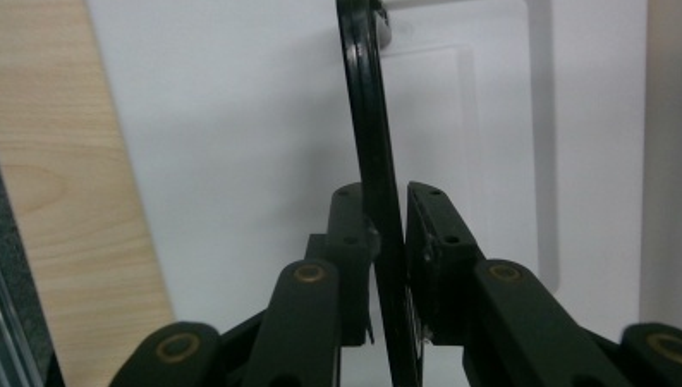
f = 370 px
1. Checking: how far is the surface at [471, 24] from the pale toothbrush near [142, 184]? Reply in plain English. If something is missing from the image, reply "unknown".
unknown
2. Please determine whether the wooden table near [38, 157] is closer to the camera than the surface at [591, 312]. Reply YES or NO. If something is missing from the image, reply "unknown".
YES
3. Give the pixel coordinates of the flat white lid. If something is missing from the image, reply "unknown".
[244, 114]
